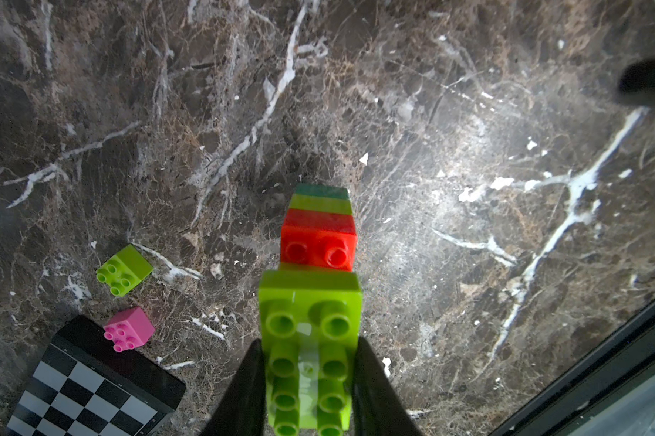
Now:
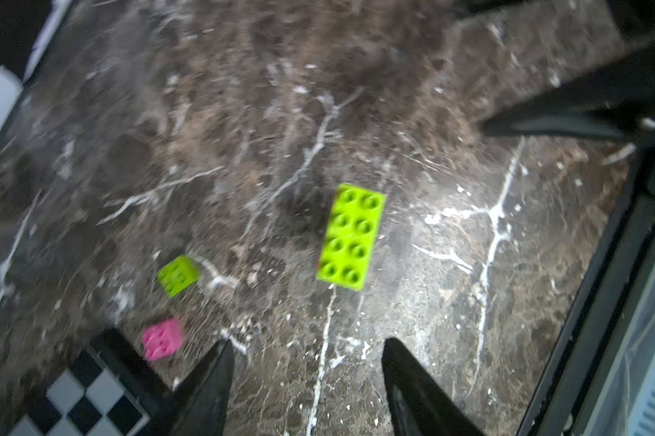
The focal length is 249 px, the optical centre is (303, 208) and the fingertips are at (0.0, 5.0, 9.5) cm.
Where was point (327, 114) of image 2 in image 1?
[299, 6]
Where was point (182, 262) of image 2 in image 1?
[121, 262]
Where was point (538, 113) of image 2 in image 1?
out of view
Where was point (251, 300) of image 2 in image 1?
[220, 292]
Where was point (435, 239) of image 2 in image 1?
[469, 223]
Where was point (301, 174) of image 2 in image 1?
[264, 128]
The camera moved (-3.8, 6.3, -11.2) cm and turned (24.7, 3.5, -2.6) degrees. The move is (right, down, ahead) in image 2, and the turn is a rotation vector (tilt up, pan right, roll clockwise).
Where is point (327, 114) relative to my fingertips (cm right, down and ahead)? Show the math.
Same point in image 1: (299, 6)
Lens distortion: small
With the camera's turn undone = (299, 6) rotated by (-24.7, -3.5, 2.6) degrees = (291, 144)
Shift in x = 291 − 327 = -36 px
Pixels from centre = 291 − 303 = -12 px
Depth = (focal length × move right − pixels from centre × move ahead) / shift = (249 × (-3.8) − (-12) × (-11.2)) / (-36) = (-946.2 − 134.4) / (-36) = -1080.6 / (-36) = 30.0 cm
Right of the camera ≈ 2.8 cm
Down from the camera ≈ -10.5 cm
Offset = (right, down, depth) − fingertips = (2.8, -10.5, 30.0) − (0.0, 5.0, 9.5) = (2.8, -15.5, 20.5) cm
Between the fingers? no
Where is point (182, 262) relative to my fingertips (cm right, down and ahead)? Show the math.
Same point in image 1: (121, 262)
Lens distortion: small
With the camera's turn undone = (121, 262) rotated by (-24.7, -3.5, 2.6) degrees = (46, 390)
Shift in x = 46 − 182 = -136 px
Pixels from centre = 46 − 303 = -257 px
Depth = (focal length × move right − pixels from centre × move ahead) / shift = (249 × (-3.8) − (-257) × (-11.2)) / (-136) = (-946.2 − 2878.4) / (-136) = -3824.6 / (-136) = 28.1 cm
Right of the camera ≈ -13.6 cm
Down from the camera ≈ 5.8 cm
Offset = (right, down, depth) − fingertips = (-13.6, 5.8, 28.1) − (0.0, 5.0, 9.5) = (-13.6, 0.8, 18.6) cm
Between the fingers? no
